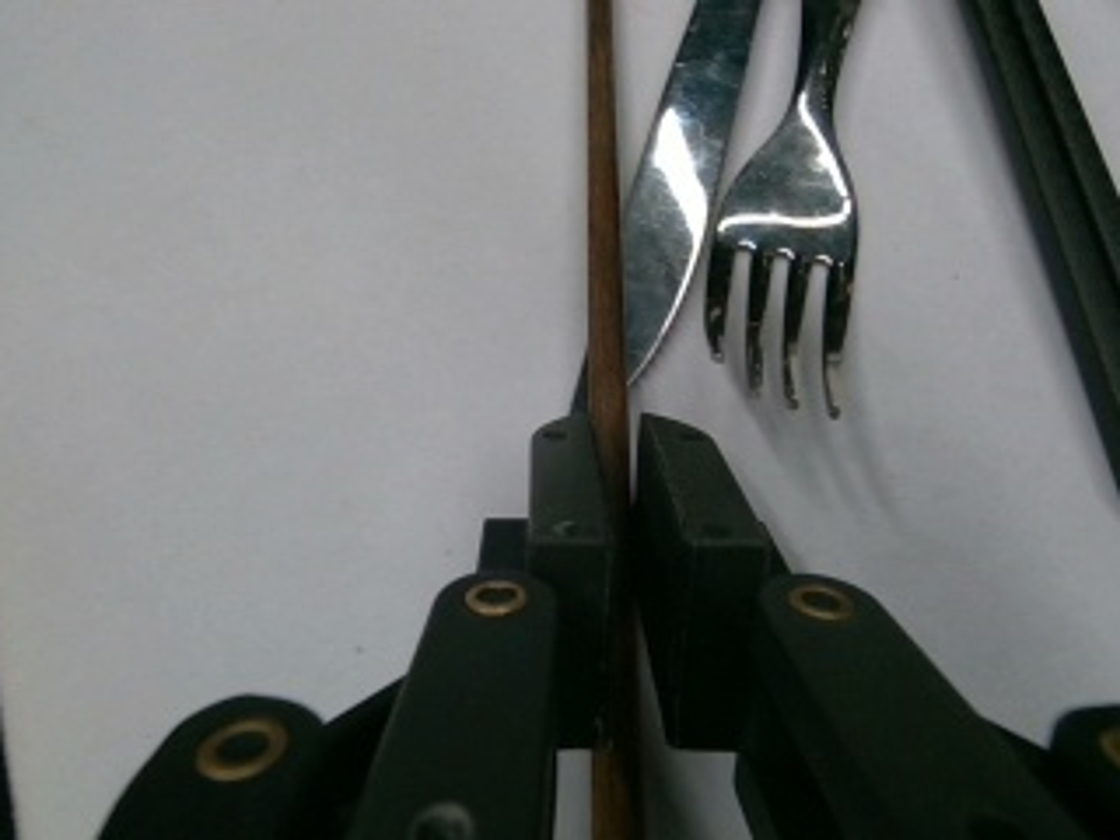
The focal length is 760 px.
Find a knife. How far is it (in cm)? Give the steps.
Position in the image: (680, 173)
Endpoints: (636, 176), (714, 195)
Apparent size = √((714 - 636)² + (195 - 176)²) = 80 px
Real size ≈ 1.5 cm
Distance = focal length × real size / apparent size = 760 × 1.5 / 80 = 14.2 cm
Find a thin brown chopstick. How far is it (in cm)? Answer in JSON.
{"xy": [603, 211], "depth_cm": 13.4}
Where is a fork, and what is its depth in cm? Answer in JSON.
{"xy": [785, 211], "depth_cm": 13.0}
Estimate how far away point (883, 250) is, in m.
0.128
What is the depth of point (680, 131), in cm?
14.1
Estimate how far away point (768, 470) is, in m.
0.114
